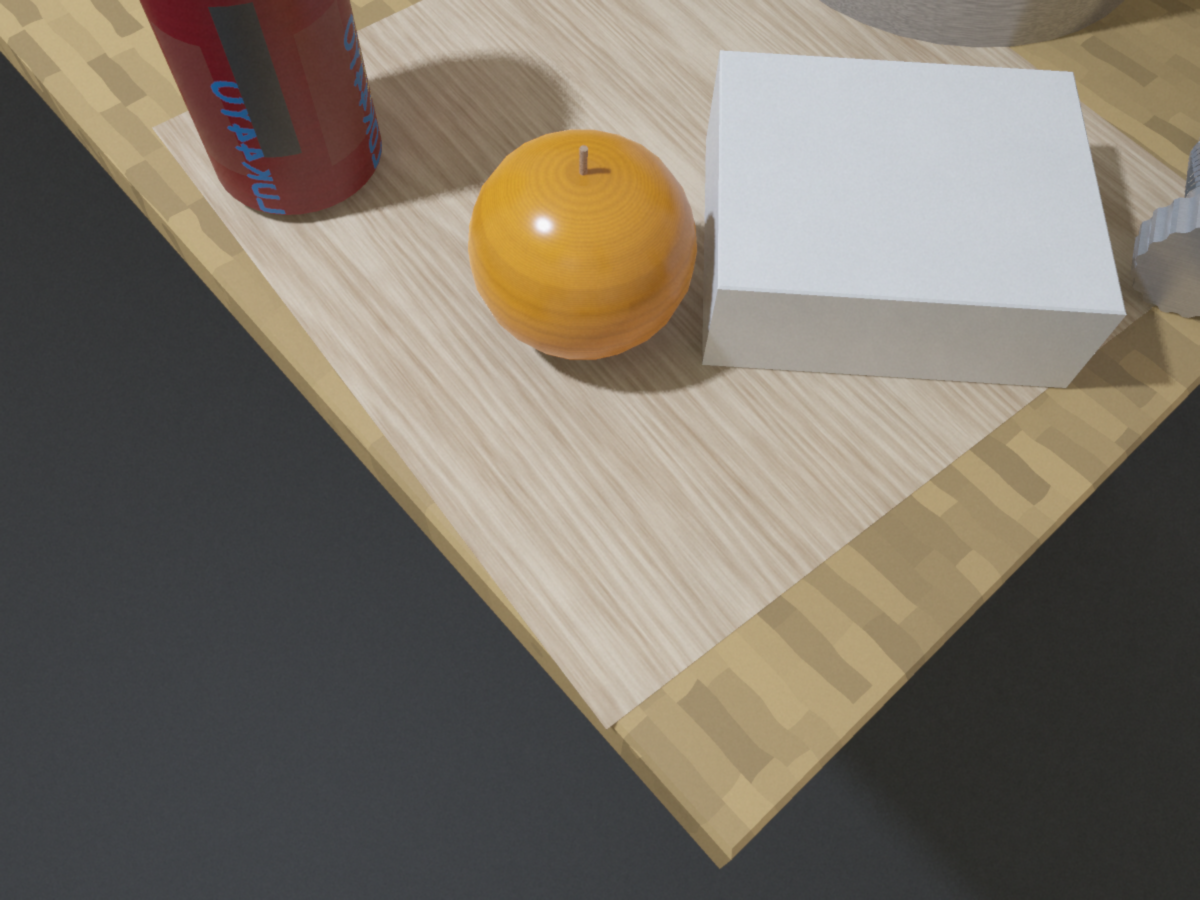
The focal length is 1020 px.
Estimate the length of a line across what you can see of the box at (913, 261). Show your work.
Real span ≈ 11.8 cm
Endpoints: (906, 377), (925, 63)
Span in pixels = √((925 - 906)² + (377 - 63)²) = 315 px
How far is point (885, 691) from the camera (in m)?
0.315
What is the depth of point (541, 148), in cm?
32.5
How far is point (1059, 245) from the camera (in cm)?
33.8
